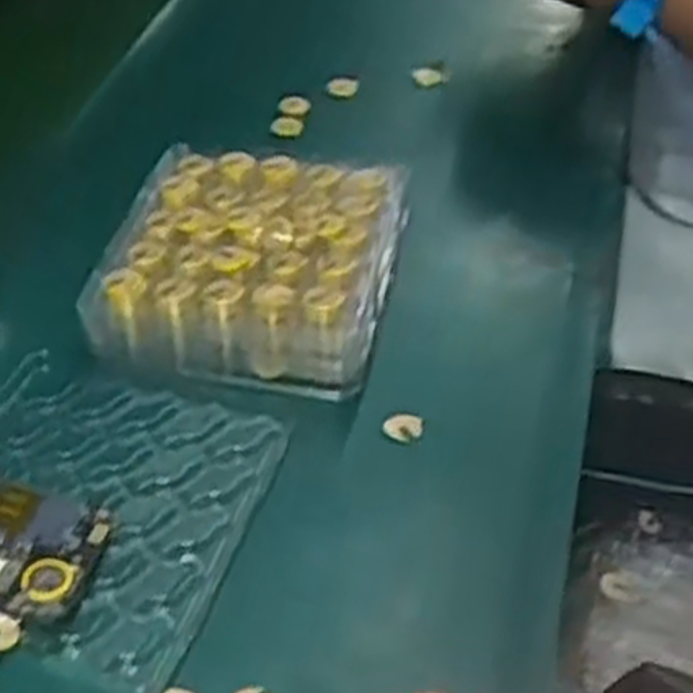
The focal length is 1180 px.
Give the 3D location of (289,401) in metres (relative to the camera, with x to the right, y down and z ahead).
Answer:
(-0.028, 0.027, 0.577)

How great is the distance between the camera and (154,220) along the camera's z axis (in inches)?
24.88

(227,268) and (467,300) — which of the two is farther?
(467,300)

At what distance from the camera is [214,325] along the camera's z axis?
579 mm

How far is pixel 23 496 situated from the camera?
51.0 centimetres

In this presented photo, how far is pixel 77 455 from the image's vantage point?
0.54 metres

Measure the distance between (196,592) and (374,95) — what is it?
18.24 inches

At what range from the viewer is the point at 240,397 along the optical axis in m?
0.58

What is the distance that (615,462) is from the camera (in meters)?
0.79

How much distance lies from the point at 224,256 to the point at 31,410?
125 millimetres

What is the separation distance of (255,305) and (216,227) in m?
0.08

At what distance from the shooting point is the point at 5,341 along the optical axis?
588 millimetres

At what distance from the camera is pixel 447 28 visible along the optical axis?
0.92 meters

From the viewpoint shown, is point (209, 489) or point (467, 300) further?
point (467, 300)

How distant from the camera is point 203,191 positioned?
2.154ft

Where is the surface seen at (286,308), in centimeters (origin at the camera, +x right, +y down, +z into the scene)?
(-3.0, -1.8, 57.3)

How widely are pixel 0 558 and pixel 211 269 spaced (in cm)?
18.6

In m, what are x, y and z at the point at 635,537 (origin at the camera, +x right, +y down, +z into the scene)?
(0.204, 0.136, 0.851)

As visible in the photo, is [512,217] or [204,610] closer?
[204,610]

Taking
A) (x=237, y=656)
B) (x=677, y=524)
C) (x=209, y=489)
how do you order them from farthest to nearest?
(x=677, y=524) → (x=209, y=489) → (x=237, y=656)

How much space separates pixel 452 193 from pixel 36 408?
1.100 feet

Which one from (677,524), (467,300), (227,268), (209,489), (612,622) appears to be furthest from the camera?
(677,524)

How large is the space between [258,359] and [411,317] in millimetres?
107
